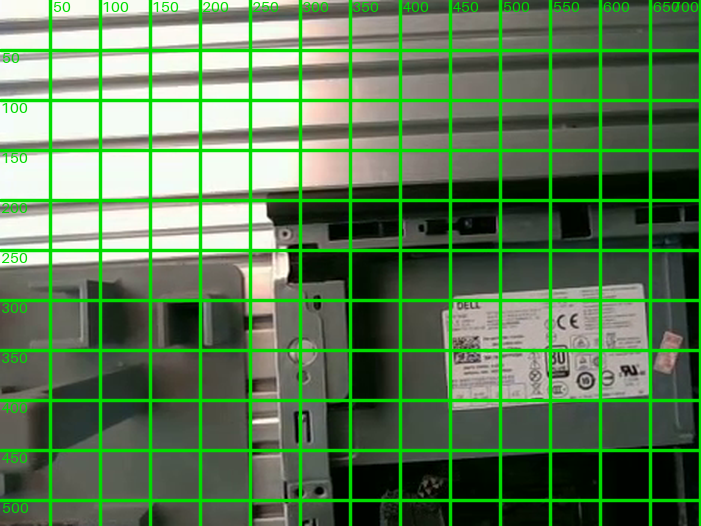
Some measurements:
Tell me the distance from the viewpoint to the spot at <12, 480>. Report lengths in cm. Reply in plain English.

From the viewpoint of this photo, the spot at <12, 480> is 36.9 centimetres away.

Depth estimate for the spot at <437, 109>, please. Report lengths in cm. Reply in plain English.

In camera coordinates, the spot at <437, 109> has a depth of 38.7 centimetres.

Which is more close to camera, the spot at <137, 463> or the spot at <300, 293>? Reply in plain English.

Between the spot at <300, 293> and the spot at <137, 463>, the nearer to the camera turns out to be the spot at <300, 293>.

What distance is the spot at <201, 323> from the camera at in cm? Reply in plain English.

The spot at <201, 323> lies at roughly 36.7 centimetres from the camera.

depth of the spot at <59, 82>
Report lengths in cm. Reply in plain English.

The estimated depth of the spot at <59, 82> from the camera is 39.3 centimetres.

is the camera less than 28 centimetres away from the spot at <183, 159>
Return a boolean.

false

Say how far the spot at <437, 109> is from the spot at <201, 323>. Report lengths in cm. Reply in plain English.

Measured point to point, the spot at <437, 109> and the spot at <201, 323> are 20.1 centimetres apart.

